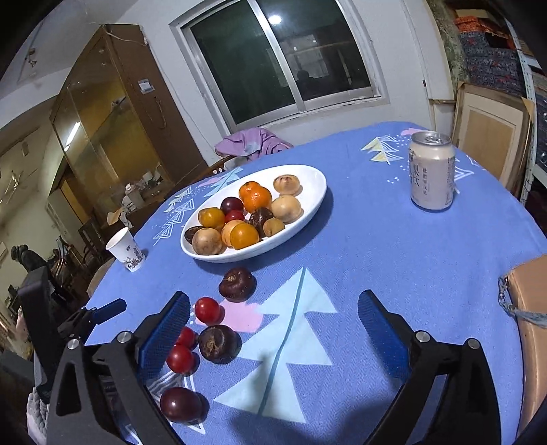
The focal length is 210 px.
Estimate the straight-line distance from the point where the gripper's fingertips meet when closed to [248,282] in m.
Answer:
0.106

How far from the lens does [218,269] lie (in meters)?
0.290

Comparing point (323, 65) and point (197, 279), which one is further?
point (323, 65)

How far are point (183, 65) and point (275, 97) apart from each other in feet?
2.368

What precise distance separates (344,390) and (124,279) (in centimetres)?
47.3

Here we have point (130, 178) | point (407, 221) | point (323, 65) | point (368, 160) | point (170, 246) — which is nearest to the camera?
point (407, 221)

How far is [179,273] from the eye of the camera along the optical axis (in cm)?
32.0

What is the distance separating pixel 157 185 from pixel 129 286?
130.7 centimetres

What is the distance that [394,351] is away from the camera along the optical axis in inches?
2.66

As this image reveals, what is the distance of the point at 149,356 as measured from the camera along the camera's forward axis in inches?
2.47

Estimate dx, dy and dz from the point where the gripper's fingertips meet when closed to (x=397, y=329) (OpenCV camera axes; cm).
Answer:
(5.0, 0.4, -5.8)

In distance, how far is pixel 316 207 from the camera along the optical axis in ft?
0.839

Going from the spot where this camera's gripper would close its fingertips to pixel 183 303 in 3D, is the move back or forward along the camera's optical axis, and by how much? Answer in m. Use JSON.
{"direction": "back", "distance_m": 0.028}

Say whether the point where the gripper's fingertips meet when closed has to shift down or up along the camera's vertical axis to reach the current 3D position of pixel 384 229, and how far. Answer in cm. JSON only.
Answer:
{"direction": "up", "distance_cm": 4.1}

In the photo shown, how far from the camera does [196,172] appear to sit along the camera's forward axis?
4.540ft

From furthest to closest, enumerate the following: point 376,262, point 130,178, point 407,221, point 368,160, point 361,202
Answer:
point 130,178
point 368,160
point 361,202
point 407,221
point 376,262

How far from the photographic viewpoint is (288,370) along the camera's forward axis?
0.150 m

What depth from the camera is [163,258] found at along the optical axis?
385 millimetres

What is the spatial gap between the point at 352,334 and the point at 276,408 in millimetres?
89

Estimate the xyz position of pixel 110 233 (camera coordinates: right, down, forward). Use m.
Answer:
(-1.412, 0.003, 1.402)

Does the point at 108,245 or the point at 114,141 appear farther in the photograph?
the point at 114,141

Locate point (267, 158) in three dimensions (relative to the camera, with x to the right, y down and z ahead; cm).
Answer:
(-2.2, -21.5, 57.9)

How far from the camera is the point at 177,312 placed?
9.5 cm

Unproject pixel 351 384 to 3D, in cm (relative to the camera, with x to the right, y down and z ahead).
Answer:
(5.8, 11.4, 12.2)

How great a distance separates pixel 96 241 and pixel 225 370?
2085 mm

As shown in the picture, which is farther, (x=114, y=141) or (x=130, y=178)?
(x=130, y=178)

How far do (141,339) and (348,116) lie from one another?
1.419 meters
